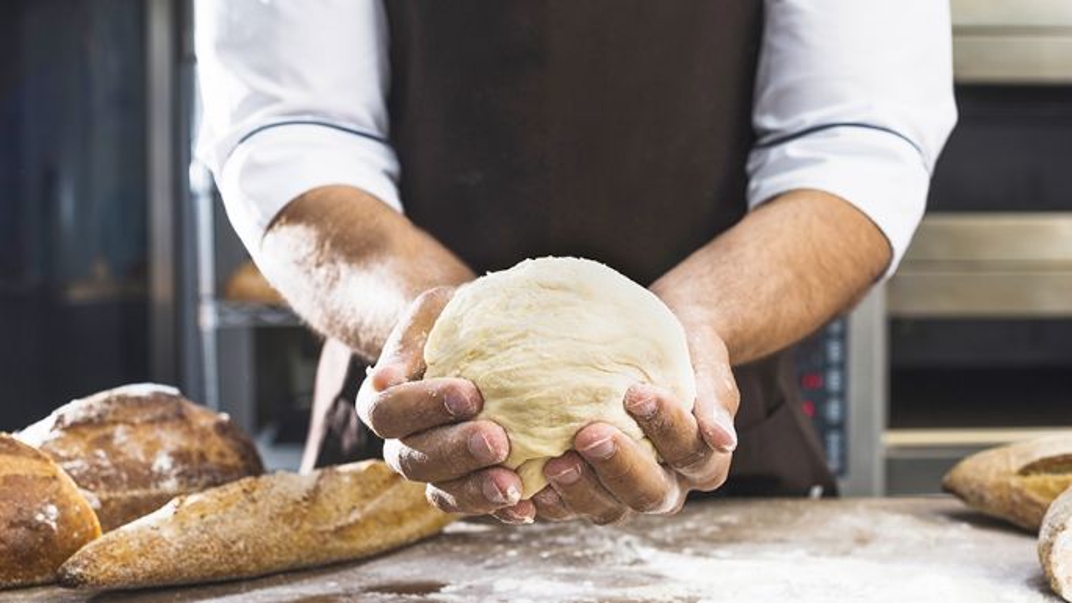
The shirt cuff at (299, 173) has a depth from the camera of 1.55 m.
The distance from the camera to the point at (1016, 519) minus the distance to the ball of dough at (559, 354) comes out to 0.32 m.
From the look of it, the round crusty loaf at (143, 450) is 1.48 m from the camera.
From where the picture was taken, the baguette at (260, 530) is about 1.36 m away.
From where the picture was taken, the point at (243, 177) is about 1.56 m away.
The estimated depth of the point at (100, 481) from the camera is 1.45 m.
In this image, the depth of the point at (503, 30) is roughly 1.61 m.
